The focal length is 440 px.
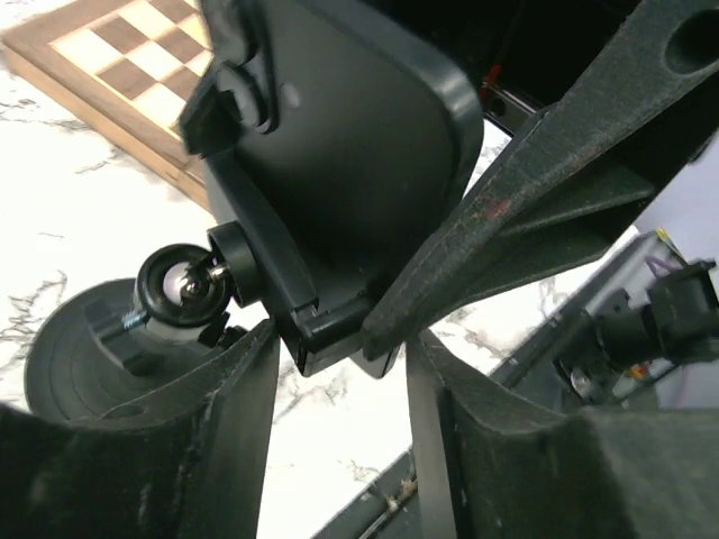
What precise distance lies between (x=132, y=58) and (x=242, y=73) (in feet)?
0.969

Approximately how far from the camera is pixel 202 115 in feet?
0.386

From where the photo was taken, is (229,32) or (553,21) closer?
(229,32)

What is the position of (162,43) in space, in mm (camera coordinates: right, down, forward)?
(-161, -187, 350)

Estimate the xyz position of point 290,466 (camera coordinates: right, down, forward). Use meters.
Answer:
(-0.049, 0.130, 0.296)

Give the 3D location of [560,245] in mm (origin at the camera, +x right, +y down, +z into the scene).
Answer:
(53, -8, 118)

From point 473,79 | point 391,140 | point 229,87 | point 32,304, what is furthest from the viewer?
point 32,304

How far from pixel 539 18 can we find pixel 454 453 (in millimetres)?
117

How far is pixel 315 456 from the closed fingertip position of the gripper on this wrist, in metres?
0.193

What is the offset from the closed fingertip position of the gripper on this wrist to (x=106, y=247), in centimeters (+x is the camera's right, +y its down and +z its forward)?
(-16.6, -3.7, 14.5)

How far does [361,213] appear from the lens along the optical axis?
101mm

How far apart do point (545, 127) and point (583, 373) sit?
0.463m

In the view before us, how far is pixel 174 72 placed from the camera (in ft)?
1.132

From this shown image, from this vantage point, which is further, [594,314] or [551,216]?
[594,314]

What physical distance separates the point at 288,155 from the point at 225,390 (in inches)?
2.26

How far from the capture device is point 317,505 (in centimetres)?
29.5

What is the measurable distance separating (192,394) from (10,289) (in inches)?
9.80

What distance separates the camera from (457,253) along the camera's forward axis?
8.4 centimetres

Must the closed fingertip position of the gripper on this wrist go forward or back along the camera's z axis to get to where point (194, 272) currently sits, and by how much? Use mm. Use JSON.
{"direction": "back", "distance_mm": 20}

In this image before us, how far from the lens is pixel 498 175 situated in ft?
0.266

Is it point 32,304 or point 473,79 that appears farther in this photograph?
point 32,304

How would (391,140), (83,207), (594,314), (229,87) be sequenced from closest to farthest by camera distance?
(391,140) → (229,87) → (83,207) → (594,314)

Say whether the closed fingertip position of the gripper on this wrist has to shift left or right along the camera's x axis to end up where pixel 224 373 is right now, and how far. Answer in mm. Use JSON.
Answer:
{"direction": "left", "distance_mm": 24}

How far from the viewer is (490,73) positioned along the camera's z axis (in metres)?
0.135

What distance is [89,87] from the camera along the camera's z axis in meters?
0.305

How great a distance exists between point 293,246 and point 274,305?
0.057 ft

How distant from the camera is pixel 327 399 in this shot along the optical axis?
1.076 feet
